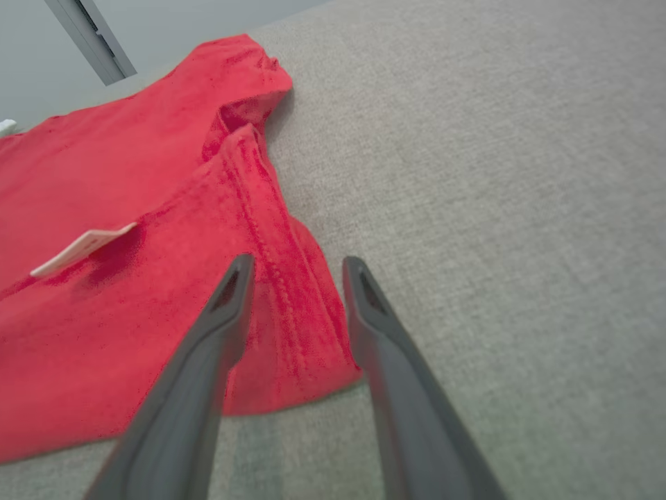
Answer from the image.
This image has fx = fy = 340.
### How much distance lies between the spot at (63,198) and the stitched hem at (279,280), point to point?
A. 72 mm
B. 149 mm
B

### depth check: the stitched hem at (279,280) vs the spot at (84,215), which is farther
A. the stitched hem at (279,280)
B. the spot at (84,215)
B

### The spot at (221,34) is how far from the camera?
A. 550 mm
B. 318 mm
A

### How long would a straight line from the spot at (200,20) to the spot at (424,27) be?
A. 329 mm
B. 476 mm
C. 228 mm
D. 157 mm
B

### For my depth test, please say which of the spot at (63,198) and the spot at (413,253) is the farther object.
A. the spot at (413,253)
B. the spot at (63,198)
B

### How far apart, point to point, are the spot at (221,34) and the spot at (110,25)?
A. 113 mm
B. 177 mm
B

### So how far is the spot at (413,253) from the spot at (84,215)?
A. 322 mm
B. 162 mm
B

